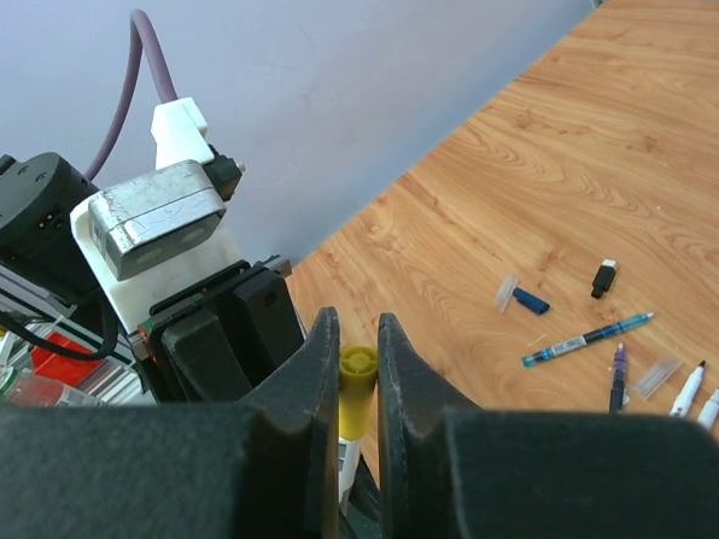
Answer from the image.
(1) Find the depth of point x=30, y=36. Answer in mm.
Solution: It's roughly 554 millimetres from the lens.
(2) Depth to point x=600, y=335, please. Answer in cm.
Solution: 41.9 centimetres from the camera.
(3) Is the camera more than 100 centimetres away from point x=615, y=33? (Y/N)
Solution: N
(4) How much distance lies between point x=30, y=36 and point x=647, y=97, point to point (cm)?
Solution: Estimated: 75.0 centimetres.
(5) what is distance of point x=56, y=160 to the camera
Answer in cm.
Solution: Approximately 22.4 centimetres.
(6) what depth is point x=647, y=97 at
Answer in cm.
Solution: Approximately 56.5 centimetres.
